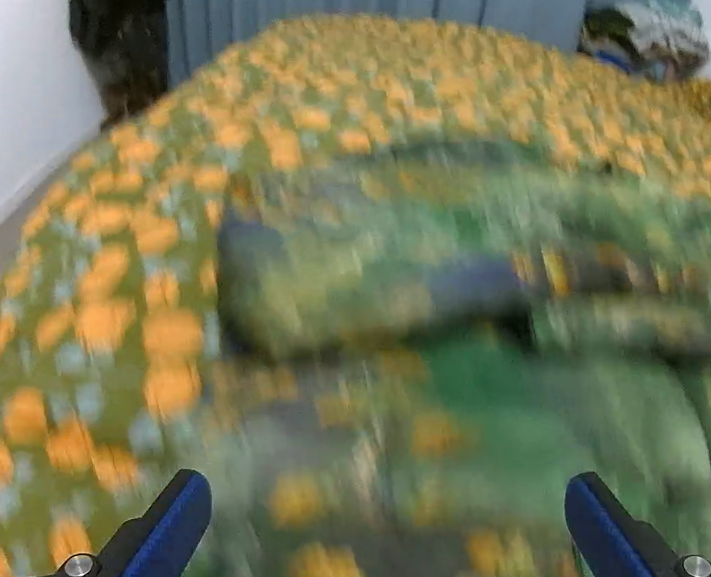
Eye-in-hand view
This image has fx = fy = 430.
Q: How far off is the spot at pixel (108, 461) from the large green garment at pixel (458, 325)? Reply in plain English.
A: The segment joining the large green garment at pixel (458, 325) and the spot at pixel (108, 461) has a length of 200 millimetres.
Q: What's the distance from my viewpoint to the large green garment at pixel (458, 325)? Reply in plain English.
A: The camera sees the large green garment at pixel (458, 325) at a depth of 219 millimetres.
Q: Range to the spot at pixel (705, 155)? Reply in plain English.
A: The spot at pixel (705, 155) has a depth from the camera of 710 millimetres.
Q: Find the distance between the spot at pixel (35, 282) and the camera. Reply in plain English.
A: The estimated depth of the spot at pixel (35, 282) from the camera is 289 millimetres.
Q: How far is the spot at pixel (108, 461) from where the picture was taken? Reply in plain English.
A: Relative to the camera, the spot at pixel (108, 461) sits at a depth of 183 millimetres.
